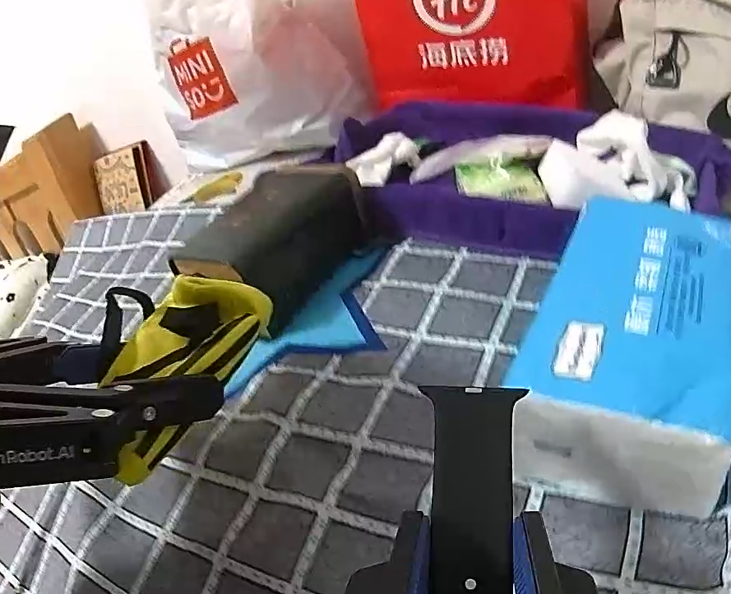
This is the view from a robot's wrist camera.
Operator: Identify the one closer to the camera: the black watch strap at <467, 579> or the spot at <659, 506>.
a: the black watch strap at <467, 579> b: the spot at <659, 506>
Robot: a: the black watch strap at <467, 579>
Operator: In this image, is the spot at <636, 289> over 440 mm away from the camera?
a: No b: Yes
Robot: a: No
Operator: what is distance of the spot at <441, 134> to the camera
a: 517 mm b: 337 mm c: 1218 mm d: 793 mm
Robot: a: 517 mm
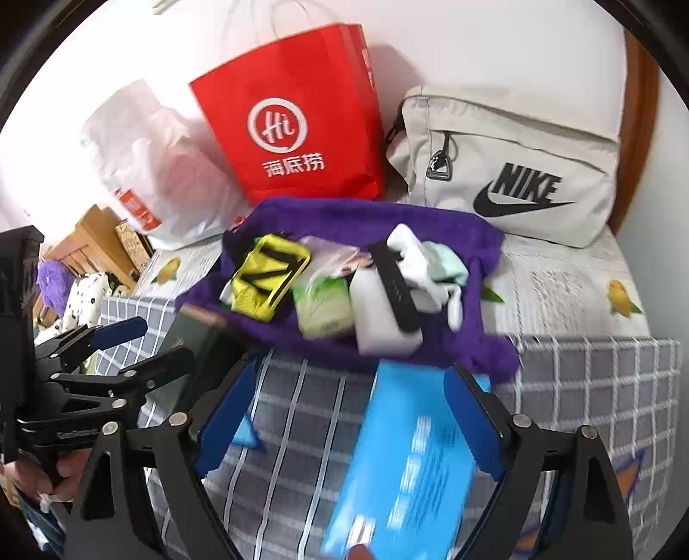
Operator: Identify the one closer to the camera: the spot at <393, 421> or the grey Nike bag at <513, 164>.
a: the grey Nike bag at <513, 164> b: the spot at <393, 421>
Robot: b: the spot at <393, 421>
Operator: In this image, is the green packet at <323, 306> over 600 mm away from the camera?
a: Yes b: No
Robot: b: No
Operator: what is distance of the purple towel at <431, 224> to the camera
a: 318 mm b: 538 mm
Robot: a: 318 mm
